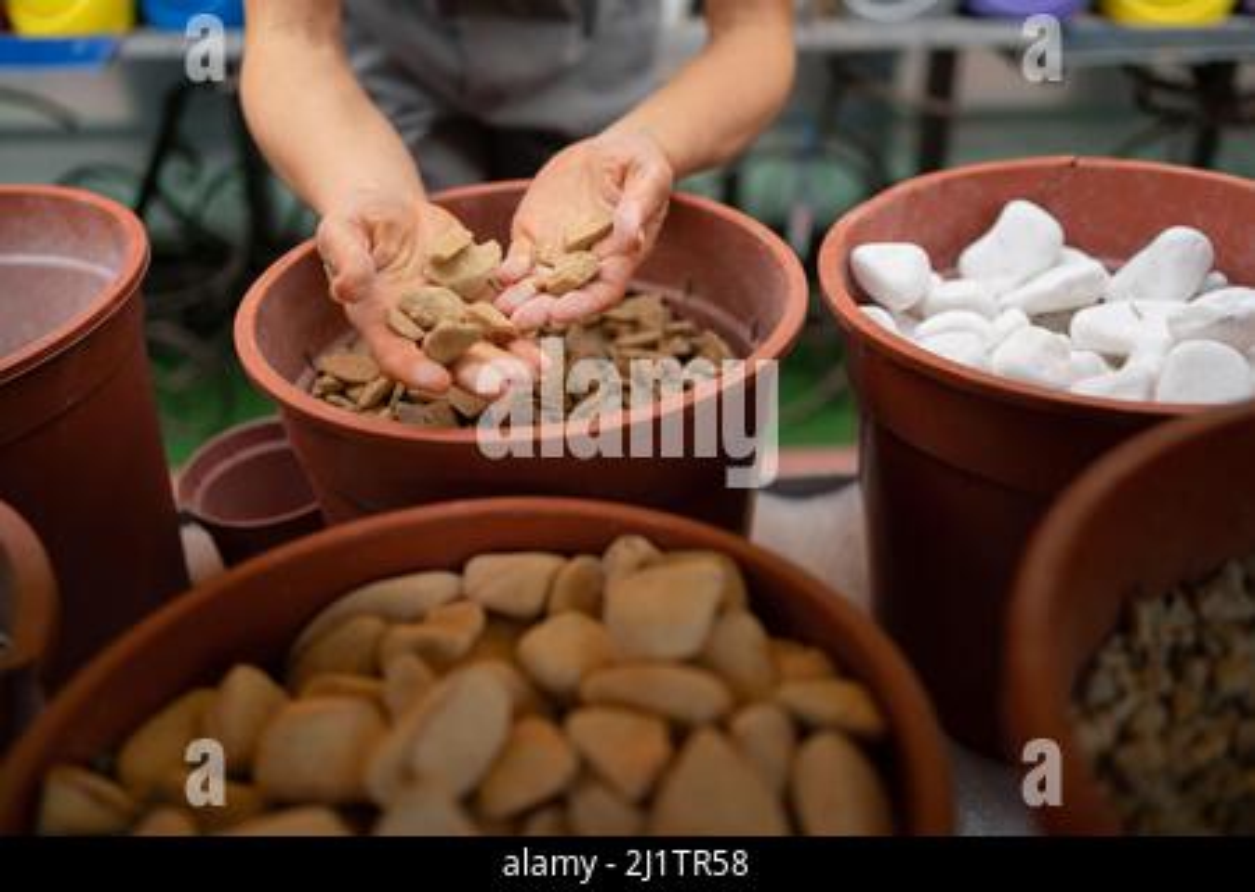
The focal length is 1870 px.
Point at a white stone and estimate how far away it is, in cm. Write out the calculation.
Location: (1122, 327)
Edge pixels: (1069, 333), (1181, 310)
Apparent size = √((1181 − 1069)² + (333 − 310)²) = 114 px
Physical size ≈ 6.2 cm
Distance from the camera = focal length × physical size / apparent size = 1870 × 6.2 / 114 = 101.7 cm
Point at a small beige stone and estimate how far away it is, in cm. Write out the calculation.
Location: (386, 600)
Edge pixels: (297, 639), (461, 578)
Apparent size = √((461 − 297)² + (639 − 578)²) = 175 px
Physical size ≈ 7.9 cm
Distance from the camera = focal length × physical size / apparent size = 1870 × 7.9 / 175 = 84.4 cm
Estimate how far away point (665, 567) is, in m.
0.81
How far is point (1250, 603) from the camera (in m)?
0.86
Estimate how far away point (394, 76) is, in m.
1.42
